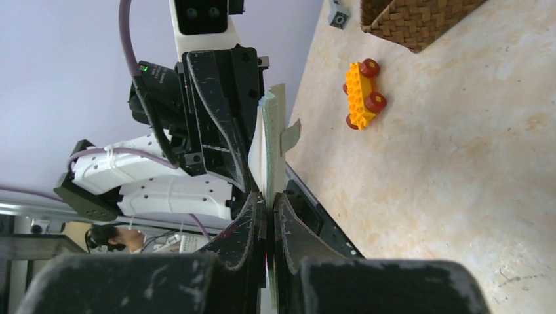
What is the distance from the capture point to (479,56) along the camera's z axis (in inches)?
10.46

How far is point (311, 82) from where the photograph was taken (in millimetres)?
680

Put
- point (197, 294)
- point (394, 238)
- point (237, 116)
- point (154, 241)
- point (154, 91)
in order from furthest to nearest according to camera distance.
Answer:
point (154, 241) > point (394, 238) > point (154, 91) > point (237, 116) > point (197, 294)

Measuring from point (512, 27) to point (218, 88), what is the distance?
0.26 metres

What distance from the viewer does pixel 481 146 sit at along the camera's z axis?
24.8cm

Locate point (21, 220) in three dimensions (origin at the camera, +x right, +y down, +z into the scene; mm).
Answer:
(-684, 163, 745)

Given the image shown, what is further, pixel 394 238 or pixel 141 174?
pixel 141 174

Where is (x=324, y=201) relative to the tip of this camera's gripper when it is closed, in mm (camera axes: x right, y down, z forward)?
(86, 55, 359)

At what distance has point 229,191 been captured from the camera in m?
0.52

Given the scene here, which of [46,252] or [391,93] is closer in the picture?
[391,93]

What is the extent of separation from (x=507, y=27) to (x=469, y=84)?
5.3 cm

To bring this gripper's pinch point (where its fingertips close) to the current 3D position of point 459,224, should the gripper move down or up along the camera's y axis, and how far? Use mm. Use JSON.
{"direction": "down", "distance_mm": 39}

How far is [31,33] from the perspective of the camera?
0.63 metres

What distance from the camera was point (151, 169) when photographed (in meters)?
0.41

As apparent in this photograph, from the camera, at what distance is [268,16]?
73.6cm

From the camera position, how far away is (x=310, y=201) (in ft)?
1.81

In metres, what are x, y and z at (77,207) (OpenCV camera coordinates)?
(-0.324, 0.078, 0.453)

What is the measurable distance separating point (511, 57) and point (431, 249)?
186 millimetres

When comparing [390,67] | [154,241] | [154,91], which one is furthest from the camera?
[154,241]

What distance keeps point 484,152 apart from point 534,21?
0.11 m

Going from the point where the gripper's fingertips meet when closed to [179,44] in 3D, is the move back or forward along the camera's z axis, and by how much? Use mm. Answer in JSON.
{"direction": "forward", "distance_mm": 88}

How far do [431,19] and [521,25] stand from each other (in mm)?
80

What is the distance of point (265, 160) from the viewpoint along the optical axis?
119 mm

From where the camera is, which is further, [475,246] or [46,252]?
[46,252]

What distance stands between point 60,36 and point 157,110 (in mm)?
560

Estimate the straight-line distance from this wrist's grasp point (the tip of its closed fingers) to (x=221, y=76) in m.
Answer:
0.13

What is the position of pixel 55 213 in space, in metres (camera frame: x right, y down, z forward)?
(-0.594, 0.146, 0.747)
